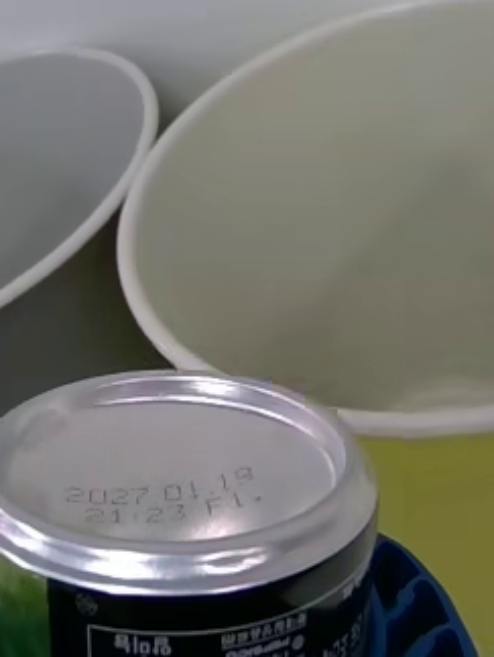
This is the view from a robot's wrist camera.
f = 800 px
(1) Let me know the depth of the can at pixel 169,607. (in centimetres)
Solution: 8.6 cm
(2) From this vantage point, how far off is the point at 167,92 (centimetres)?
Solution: 40.2 cm
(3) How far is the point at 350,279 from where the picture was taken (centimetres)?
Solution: 39.8 cm
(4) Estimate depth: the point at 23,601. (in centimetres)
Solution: 9.0 cm
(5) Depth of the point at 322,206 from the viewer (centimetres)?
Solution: 37.1 cm
